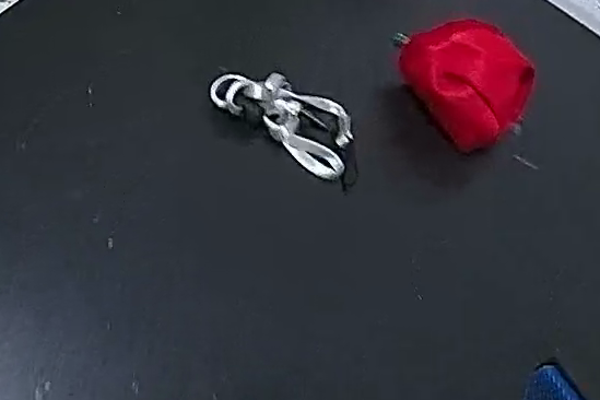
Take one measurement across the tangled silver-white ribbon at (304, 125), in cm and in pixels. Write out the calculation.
True size ≈ 7.2 cm
Edges: (229, 72), (352, 159)
Apparent size = √((352 - 229)² + (159 - 72)²) = 151 px
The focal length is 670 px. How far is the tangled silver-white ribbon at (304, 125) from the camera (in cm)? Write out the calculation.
Distance = focal length × true size / apparent size = 670 × 7.2 / 151 = 31.9 cm
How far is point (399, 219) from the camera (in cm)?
30.6
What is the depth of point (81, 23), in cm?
33.1
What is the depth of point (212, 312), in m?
0.257
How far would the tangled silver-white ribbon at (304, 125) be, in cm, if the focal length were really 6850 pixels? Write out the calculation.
Distance = focal length × true size / apparent size = 6850 × 7.2 / 151 = 326.6 cm
